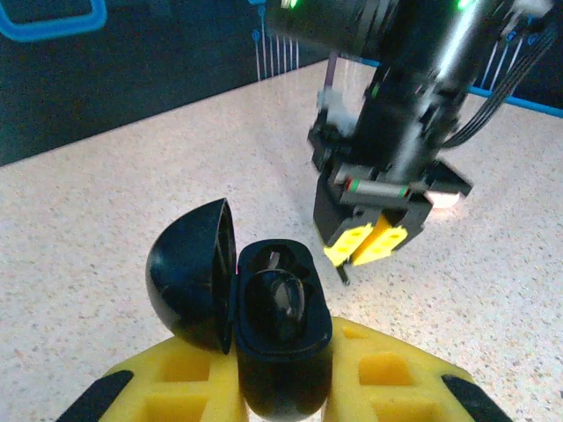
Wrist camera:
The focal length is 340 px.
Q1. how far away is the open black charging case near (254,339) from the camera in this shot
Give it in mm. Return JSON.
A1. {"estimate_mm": 63}

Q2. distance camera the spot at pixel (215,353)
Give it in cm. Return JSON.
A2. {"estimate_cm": 6.5}

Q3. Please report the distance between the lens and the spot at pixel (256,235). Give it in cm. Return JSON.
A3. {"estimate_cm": 35.1}

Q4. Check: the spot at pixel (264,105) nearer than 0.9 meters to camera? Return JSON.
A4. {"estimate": true}

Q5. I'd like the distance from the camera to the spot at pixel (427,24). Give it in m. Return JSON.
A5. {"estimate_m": 0.175}

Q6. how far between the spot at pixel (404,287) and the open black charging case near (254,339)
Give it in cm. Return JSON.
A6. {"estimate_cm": 26.3}

